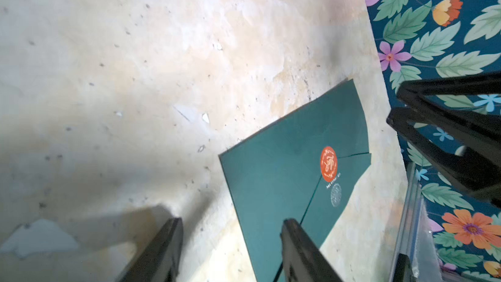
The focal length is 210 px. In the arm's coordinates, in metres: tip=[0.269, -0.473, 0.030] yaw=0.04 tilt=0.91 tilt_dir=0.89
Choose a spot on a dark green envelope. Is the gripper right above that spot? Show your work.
Dark green envelope: pixel (271, 166)
Spot straight below the gripper: (216, 220)
Gap right in the picture ≈ 0.047 m
Gap up in the picture ≈ 0.023 m
Picture right, in the arm's axes = (cos(yaw), sin(yaw)) = (cos(0.04), sin(0.04)) = (0.999, 0.040)
Picture up, in the arm's axes = (-sin(yaw), cos(yaw)) = (-0.040, 0.999)
Move = gap right × picture right + gap up × picture up = 0.047 × (0.999, 0.040) + 0.023 × (-0.040, 0.999) = (0.046, 0.025) m
New position = tip + move = (0.269, -0.473) + (0.046, 0.025) = (0.315, -0.448) m
Distance to move = √(0.046² + 0.025²) = 0.052 m
Lined up (within 0.02 m)? 0.052 ≥ 0.02, so no
